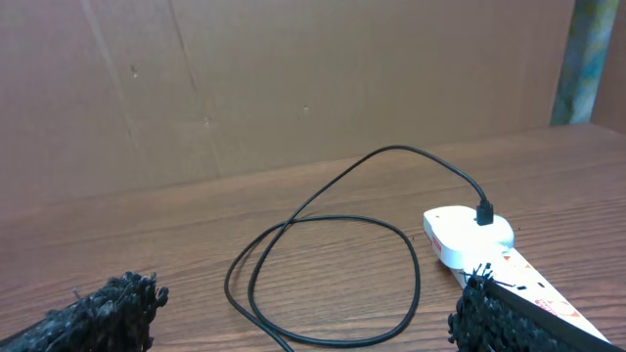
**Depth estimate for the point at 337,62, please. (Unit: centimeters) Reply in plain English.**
Looking through the camera, the point at 337,62 is about 55.8cm away.

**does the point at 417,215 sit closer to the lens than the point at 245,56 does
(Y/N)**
Y

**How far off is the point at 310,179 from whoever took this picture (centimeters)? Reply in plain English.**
From the viewpoint of this photo, the point at 310,179 is 59.7cm away.

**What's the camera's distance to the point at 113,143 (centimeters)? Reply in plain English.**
The camera sees the point at 113,143 at a depth of 62.1cm.

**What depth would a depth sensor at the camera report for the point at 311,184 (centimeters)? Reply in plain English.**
The camera sees the point at 311,184 at a depth of 58.0cm.

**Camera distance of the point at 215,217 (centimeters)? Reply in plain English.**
The camera sees the point at 215,217 at a depth of 53.8cm.

